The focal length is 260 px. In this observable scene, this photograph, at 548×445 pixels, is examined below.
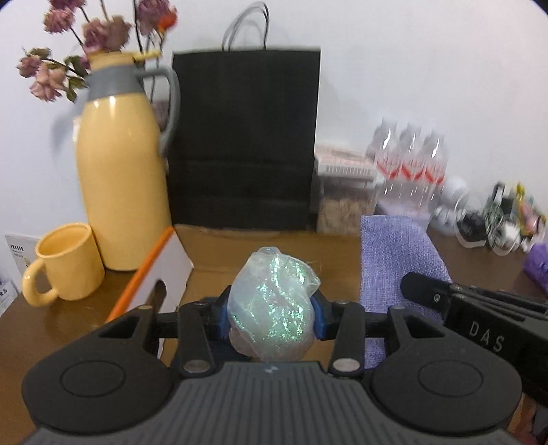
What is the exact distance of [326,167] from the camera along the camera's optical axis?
37.0 cm

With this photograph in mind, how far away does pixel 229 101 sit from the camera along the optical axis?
0.379 m

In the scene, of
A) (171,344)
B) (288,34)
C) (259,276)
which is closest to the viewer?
(259,276)

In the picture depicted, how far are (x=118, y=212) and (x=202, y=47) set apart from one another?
371mm

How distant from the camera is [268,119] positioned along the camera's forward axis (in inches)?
15.17

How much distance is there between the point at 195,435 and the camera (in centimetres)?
3.5

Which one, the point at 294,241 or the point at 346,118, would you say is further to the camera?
the point at 346,118

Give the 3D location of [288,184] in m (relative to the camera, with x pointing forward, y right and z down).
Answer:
(0.428, 0.027, -0.074)

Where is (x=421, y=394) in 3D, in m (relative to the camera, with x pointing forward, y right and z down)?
(0.043, 0.035, 0.039)

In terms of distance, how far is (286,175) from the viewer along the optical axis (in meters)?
0.422

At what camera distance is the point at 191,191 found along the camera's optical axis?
1.458 ft

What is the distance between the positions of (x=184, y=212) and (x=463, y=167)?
0.663 m

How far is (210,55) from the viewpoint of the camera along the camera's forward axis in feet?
1.134

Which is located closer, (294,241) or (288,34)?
(294,241)

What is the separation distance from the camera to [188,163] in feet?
1.390

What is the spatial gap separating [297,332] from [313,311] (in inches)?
0.51

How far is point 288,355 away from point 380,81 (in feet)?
1.760

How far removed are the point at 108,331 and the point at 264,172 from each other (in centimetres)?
37.8

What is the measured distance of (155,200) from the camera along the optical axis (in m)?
0.338

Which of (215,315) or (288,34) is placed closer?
(215,315)

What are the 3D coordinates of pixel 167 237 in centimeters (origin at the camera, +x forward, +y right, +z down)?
(30.0, -13.1, 1.2)

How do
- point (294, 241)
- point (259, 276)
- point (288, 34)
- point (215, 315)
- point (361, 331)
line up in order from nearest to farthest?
point (361, 331) < point (215, 315) < point (259, 276) < point (294, 241) < point (288, 34)

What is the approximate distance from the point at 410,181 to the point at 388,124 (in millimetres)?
129
